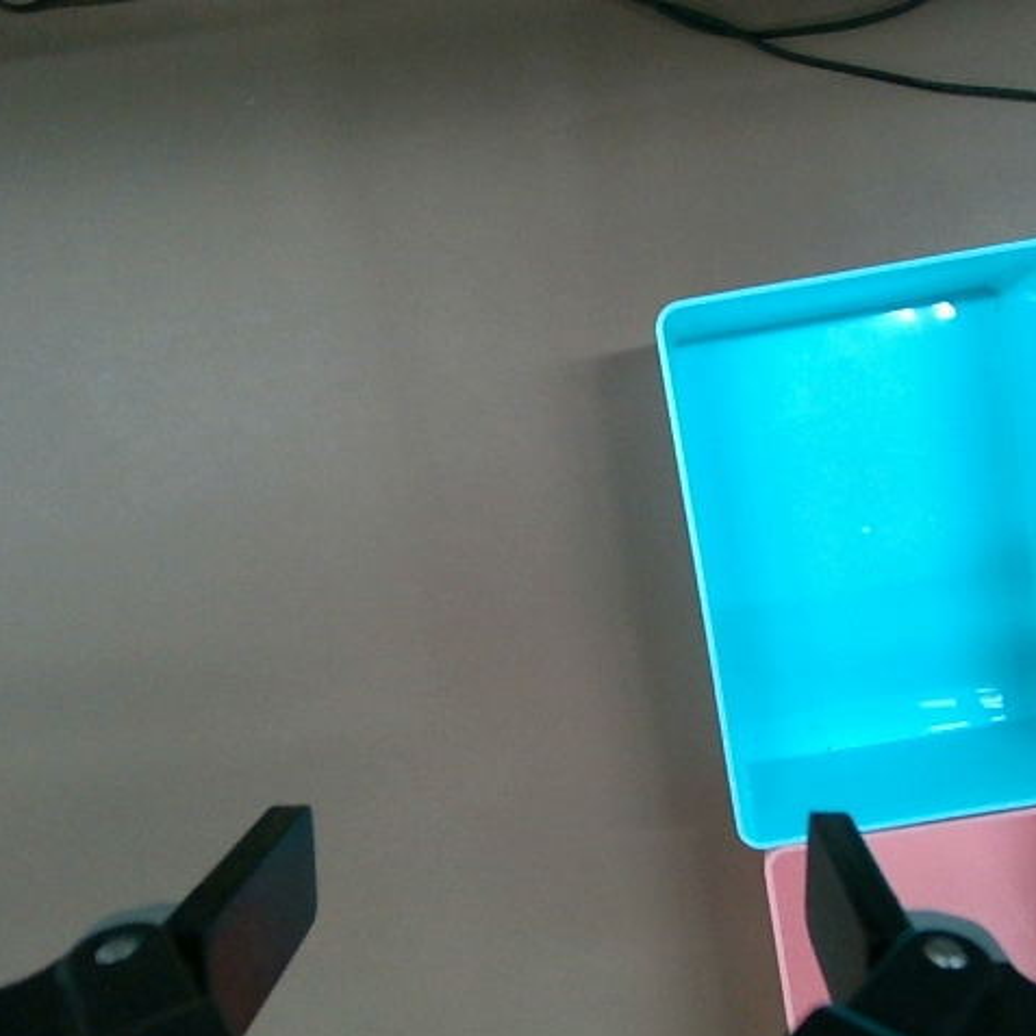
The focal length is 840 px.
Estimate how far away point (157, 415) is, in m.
0.562
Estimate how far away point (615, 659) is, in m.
0.575
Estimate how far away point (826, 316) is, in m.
0.541
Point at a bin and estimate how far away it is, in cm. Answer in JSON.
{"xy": [891, 522], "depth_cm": 56.5}
